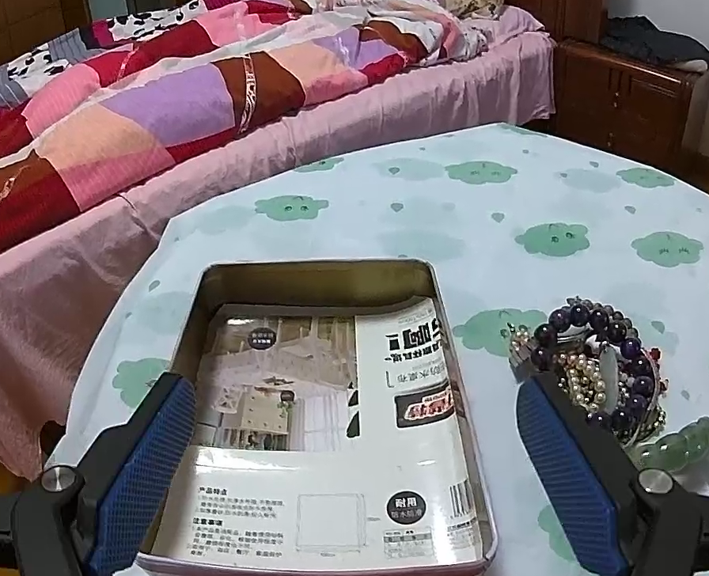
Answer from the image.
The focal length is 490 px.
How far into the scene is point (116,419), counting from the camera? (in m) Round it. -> 0.26
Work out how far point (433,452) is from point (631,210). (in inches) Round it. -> 12
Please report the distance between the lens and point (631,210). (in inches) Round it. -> 16
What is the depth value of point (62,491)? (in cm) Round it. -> 7
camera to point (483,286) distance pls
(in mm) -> 353
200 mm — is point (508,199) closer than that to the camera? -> No.
